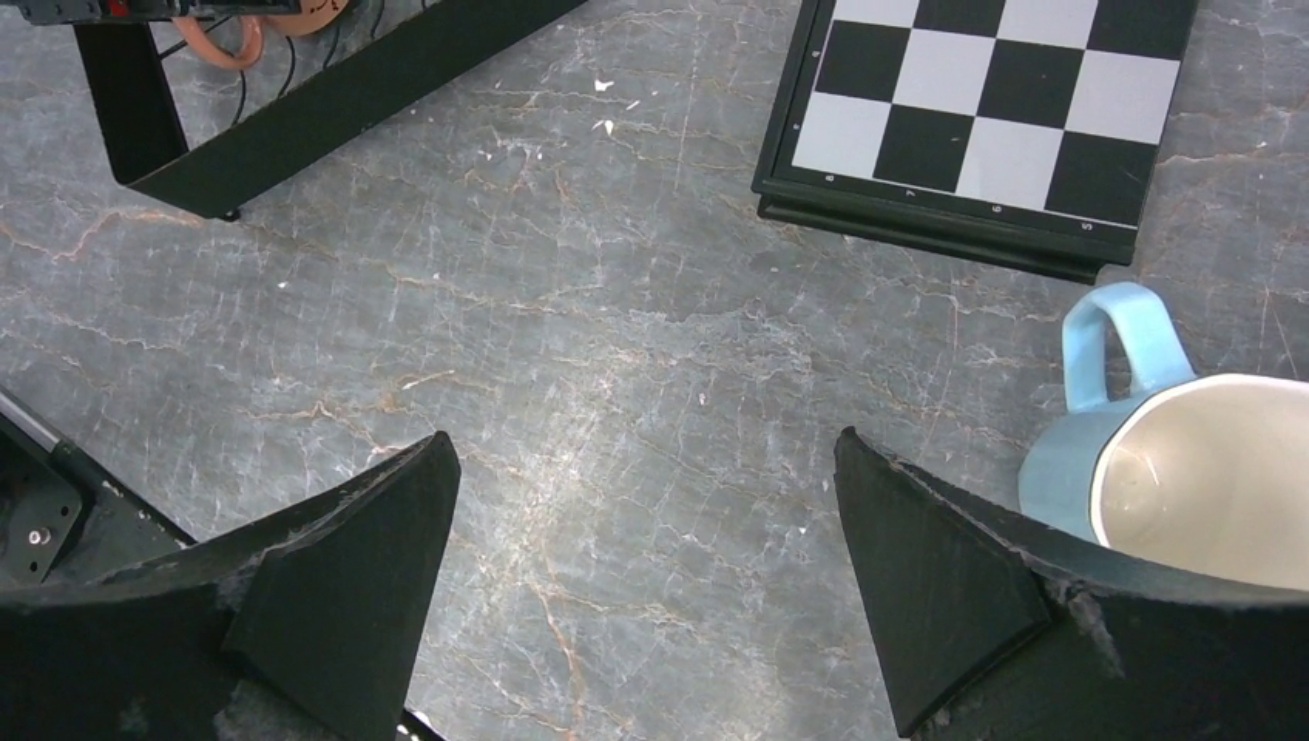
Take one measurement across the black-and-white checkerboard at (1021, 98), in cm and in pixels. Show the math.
Physical span ≈ 14.1 cm
Opposite edges: (819, 67), (1163, 120)
Span in pixels = √((1163 - 819)² + (120 - 67)²) = 348 px
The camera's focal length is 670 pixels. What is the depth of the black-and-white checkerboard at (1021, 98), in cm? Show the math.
Distance = focal length · physical span / span in pixels = 670 · 14.1 / 348 = 27.1 cm
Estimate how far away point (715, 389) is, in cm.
33.7
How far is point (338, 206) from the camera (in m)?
0.402
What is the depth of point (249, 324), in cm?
40.9
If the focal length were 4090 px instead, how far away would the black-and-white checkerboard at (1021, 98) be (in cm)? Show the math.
Distance = focal length · physical span / span in pixels = 4090 · 14.1 / 348 = 165.7 cm
